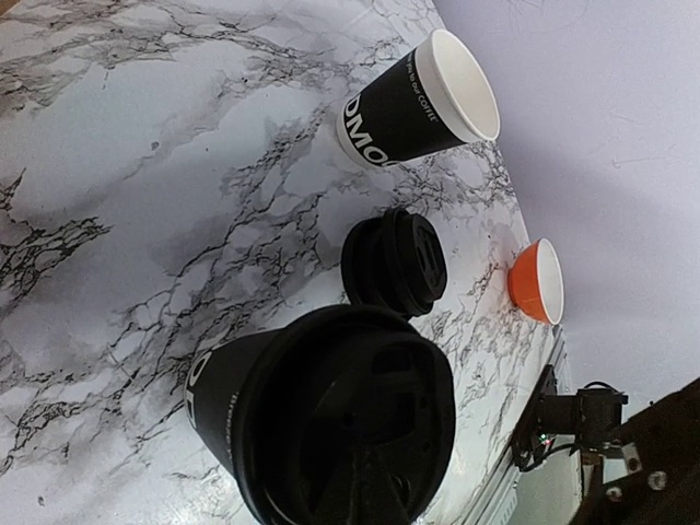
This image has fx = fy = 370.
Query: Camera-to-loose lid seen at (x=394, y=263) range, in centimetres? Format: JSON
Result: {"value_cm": 25.5}
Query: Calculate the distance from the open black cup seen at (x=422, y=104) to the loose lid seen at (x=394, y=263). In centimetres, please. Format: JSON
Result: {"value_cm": 11.0}
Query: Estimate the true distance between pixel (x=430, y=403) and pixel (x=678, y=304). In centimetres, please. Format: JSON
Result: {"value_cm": 64.6}
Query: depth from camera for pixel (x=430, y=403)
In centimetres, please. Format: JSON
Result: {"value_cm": 11.9}
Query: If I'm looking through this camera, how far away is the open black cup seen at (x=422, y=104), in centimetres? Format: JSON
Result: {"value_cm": 22.3}
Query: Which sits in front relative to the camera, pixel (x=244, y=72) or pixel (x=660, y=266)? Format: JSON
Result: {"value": "pixel (x=244, y=72)"}
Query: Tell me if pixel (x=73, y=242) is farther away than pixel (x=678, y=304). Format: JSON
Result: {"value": false}
